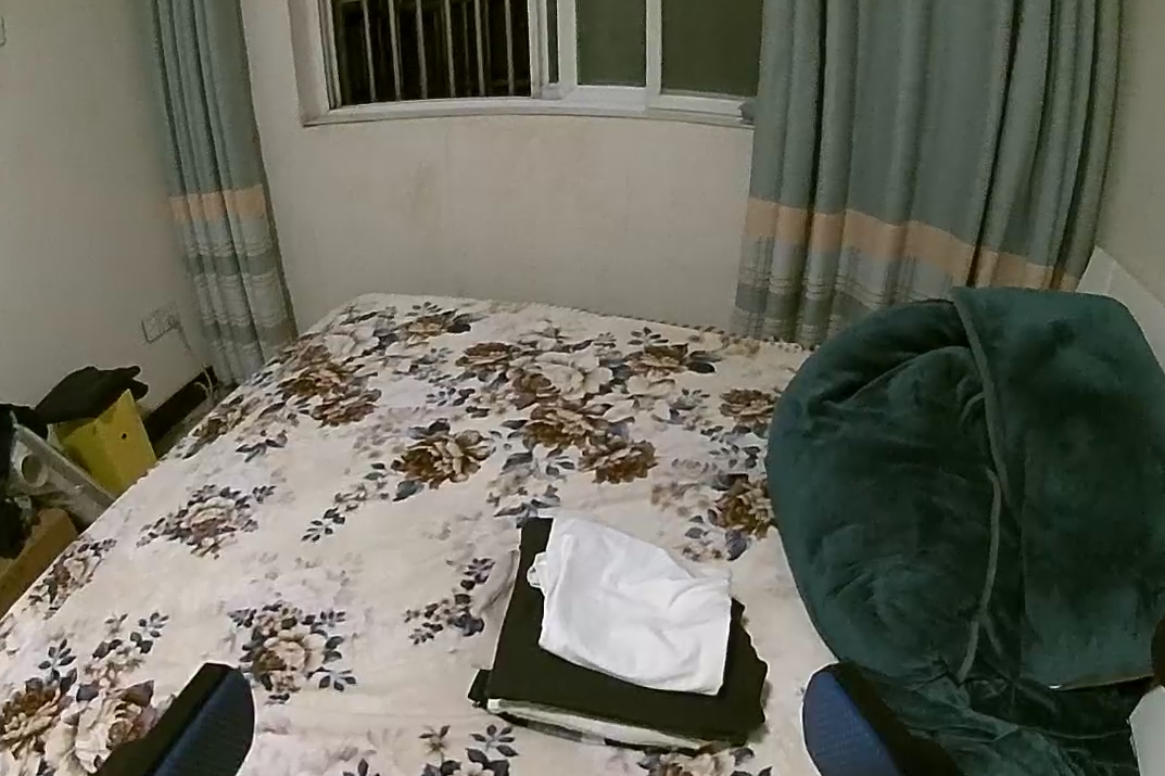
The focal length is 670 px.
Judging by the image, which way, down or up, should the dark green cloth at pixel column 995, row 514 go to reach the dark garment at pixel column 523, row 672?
down
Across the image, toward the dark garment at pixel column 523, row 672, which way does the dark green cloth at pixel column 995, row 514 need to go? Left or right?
left
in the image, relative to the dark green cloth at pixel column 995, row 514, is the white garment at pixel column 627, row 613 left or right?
left
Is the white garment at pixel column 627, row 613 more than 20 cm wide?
Yes
